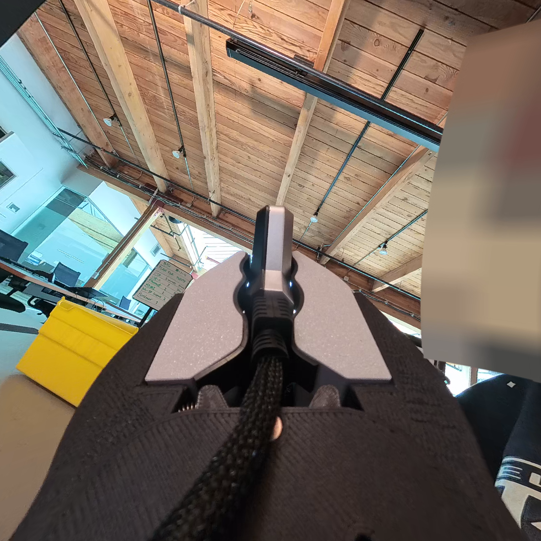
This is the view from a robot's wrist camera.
The distance from the camera to the dark garment at (518, 480) comes out to 0.18 m.
The camera is separated from the point at (317, 104) by 2.41 m.
The direct distance between the whiteboard at (162, 285) and the point at (7, 80) works out to 4.57 m.
The camera depth at the black light track at (330, 87) is 1.91 m.
As far as I can tell, the switch at (273, 243) is 0.11 m from the camera.
The 3D distance between the black light track at (330, 87) and the switch at (273, 243) comes to 2.42 m.
The whiteboard at (162, 285) sits 1.53 m from the camera.
